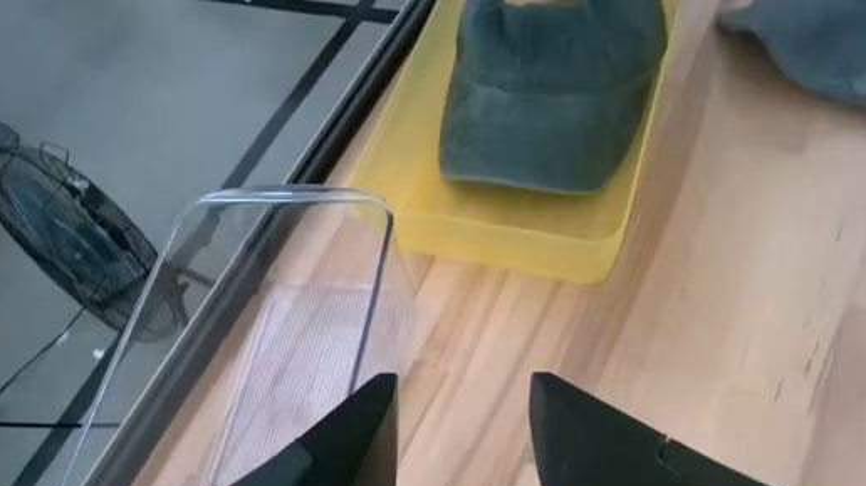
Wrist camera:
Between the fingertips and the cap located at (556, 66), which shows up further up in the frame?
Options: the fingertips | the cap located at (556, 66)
the cap located at (556, 66)
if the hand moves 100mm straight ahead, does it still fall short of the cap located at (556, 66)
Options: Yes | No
Yes
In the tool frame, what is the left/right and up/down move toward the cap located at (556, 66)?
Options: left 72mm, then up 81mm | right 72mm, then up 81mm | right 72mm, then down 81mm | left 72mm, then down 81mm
right 72mm, then up 81mm
